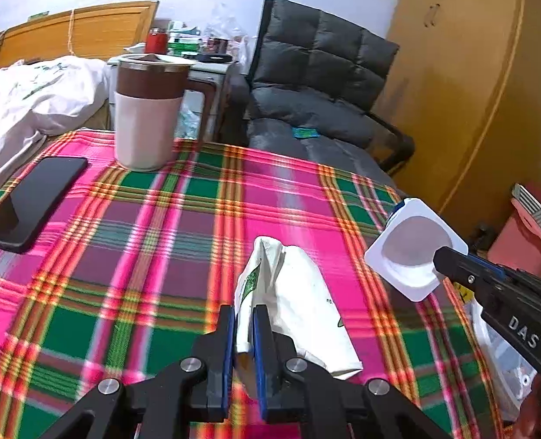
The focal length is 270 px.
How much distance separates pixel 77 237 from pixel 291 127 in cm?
66.2

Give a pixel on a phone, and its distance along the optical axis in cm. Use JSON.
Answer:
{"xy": [31, 204], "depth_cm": 19.3}

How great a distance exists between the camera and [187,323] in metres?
0.17

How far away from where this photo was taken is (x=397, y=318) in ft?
0.73

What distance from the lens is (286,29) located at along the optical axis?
618 millimetres

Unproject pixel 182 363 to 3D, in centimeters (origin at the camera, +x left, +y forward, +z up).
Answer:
(2.7, 7.2, -4.5)

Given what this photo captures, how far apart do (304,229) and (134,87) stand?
23.7 cm

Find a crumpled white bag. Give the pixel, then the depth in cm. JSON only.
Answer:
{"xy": [292, 295], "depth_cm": 14.3}

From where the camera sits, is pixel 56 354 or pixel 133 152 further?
pixel 133 152

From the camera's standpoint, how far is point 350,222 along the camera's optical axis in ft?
1.07

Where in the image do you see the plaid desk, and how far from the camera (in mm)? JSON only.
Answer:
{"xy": [144, 252], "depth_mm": 203}

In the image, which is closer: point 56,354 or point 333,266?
point 56,354

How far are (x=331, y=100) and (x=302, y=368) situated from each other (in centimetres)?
85.8

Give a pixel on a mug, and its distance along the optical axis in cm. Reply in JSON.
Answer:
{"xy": [149, 113], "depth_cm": 24.8}

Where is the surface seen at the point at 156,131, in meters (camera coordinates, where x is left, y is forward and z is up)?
(0.124, 0.268, 0.100)

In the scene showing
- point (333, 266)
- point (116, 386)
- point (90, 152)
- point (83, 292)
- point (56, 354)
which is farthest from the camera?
point (90, 152)

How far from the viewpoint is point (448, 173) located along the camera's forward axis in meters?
0.56

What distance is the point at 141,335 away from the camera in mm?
148

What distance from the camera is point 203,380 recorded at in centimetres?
6.8

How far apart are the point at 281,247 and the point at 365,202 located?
0.27 metres

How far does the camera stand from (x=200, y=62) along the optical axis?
2.307 ft
